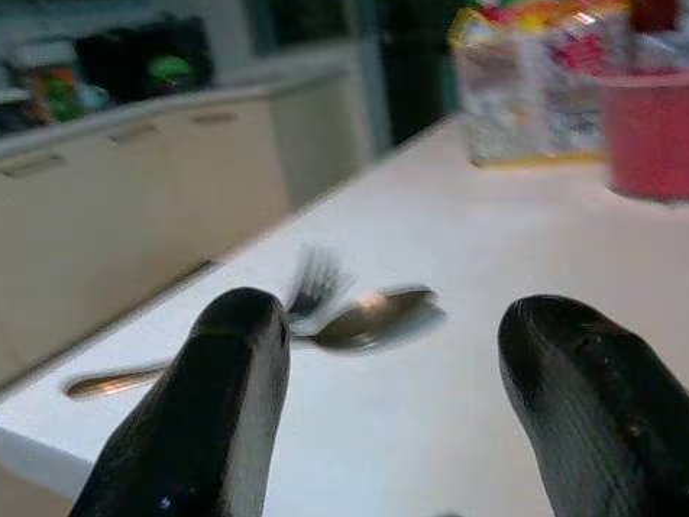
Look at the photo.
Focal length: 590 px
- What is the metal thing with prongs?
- A fork.
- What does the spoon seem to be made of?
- Shiny metal.
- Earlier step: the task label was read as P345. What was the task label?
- The task label was P345.
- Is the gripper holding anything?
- No, it's empty.
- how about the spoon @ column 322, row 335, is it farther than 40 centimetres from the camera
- No.
